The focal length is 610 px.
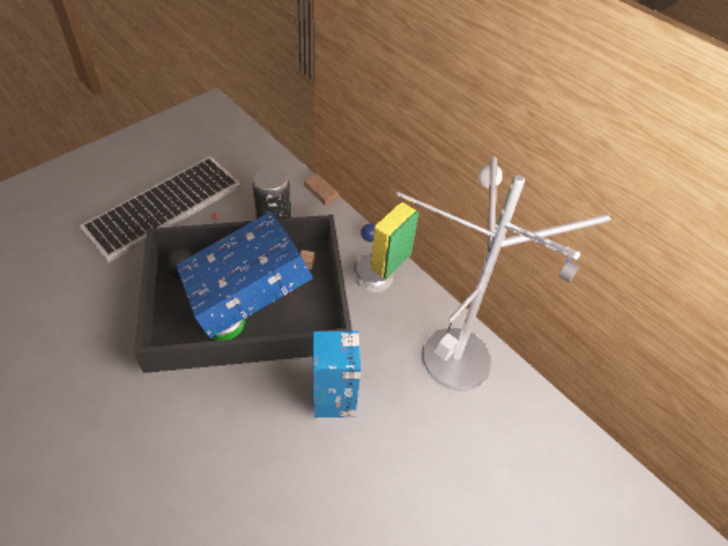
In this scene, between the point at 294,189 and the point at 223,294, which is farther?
the point at 294,189

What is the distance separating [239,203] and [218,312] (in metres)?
0.394

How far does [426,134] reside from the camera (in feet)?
5.475

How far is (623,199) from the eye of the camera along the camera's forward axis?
129.2cm

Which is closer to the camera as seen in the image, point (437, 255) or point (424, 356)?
point (424, 356)

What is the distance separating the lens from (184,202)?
1.399 m

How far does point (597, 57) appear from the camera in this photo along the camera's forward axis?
1.161 meters

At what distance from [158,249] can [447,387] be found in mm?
676

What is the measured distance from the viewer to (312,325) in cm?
123.7

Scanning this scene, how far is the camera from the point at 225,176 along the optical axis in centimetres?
145.8

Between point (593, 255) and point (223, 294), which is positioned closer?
point (223, 294)

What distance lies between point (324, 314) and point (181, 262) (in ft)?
1.017

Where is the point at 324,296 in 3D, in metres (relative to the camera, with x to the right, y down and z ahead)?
(-0.085, 0.049, 1.282)

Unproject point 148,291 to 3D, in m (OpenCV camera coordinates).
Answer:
(-0.431, 0.037, 1.202)

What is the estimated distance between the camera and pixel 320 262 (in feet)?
4.380

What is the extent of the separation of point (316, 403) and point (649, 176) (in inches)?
30.62

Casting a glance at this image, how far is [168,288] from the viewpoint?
1.270 metres
